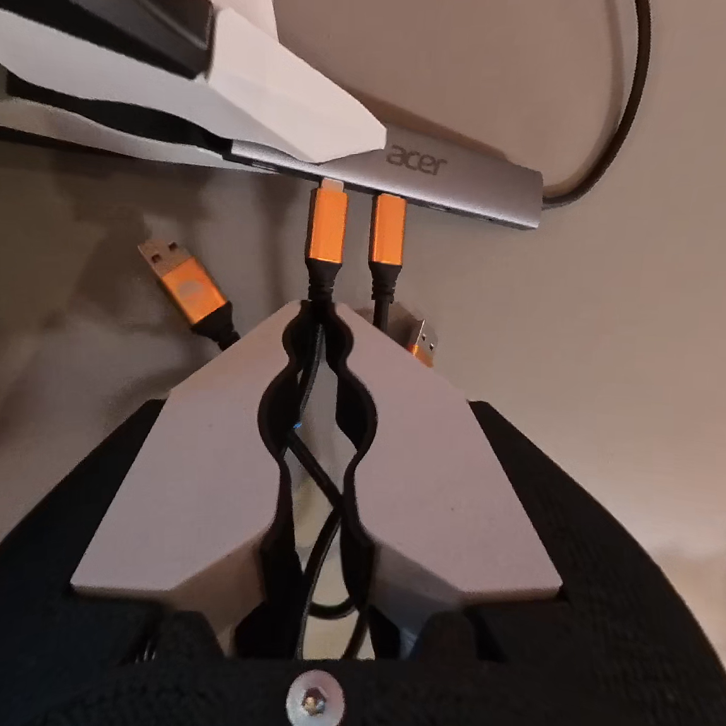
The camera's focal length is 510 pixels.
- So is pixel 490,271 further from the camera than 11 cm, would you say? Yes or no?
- Yes
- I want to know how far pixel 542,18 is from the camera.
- Maybe 19.6 cm.
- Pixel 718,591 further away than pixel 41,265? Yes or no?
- Yes
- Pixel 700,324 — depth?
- I'd say 23.8 cm.
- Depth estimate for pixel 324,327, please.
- That's 13.6 cm.
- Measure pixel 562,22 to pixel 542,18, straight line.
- Looks like 0.8 cm.
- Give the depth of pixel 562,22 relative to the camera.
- 19.9 cm, roughly.
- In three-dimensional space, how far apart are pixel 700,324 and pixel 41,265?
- That's roughly 26.6 cm.
